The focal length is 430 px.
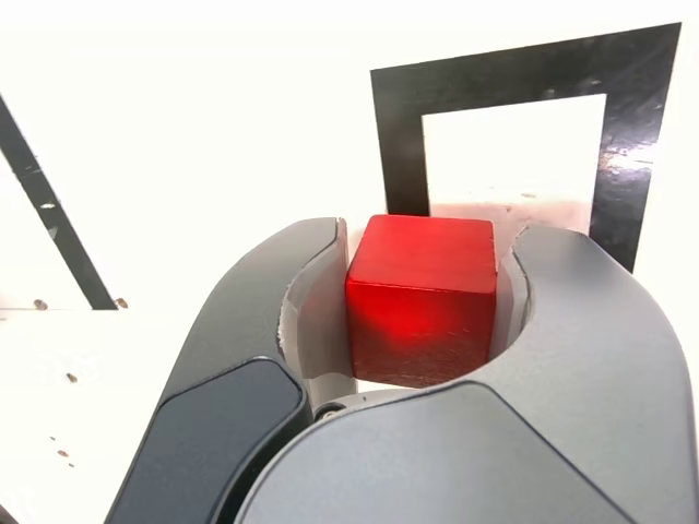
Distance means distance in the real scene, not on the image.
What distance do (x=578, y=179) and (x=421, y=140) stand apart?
0.060m

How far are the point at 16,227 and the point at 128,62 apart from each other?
0.430 feet

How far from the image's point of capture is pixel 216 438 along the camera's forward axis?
0.063 meters

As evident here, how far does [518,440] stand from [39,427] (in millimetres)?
425

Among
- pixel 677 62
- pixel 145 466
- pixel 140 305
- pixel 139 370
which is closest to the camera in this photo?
pixel 145 466

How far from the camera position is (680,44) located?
0.427 feet

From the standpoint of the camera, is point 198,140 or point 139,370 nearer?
point 198,140

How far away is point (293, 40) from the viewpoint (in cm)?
15.5

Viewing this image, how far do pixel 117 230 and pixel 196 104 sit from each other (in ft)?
0.289

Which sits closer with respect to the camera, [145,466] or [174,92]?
[145,466]

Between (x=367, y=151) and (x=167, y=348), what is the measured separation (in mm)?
179

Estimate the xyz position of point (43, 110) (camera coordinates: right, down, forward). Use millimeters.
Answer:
(-139, -70, 194)

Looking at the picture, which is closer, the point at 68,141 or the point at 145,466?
the point at 145,466

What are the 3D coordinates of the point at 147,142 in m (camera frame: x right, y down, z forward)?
(-0.089, -0.054, 0.190)

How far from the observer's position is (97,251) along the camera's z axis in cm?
23.2

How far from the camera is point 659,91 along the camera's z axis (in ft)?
0.451

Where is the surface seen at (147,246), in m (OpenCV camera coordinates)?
(-0.104, -0.009, 0.222)

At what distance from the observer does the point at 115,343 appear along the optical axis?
27.1 cm

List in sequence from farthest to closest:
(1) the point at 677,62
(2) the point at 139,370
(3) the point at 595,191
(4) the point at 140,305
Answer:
(2) the point at 139,370
(4) the point at 140,305
(3) the point at 595,191
(1) the point at 677,62

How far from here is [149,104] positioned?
0.591 ft

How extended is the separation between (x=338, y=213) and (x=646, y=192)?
0.118 metres

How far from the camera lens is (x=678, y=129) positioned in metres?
0.142

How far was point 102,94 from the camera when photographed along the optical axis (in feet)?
0.600
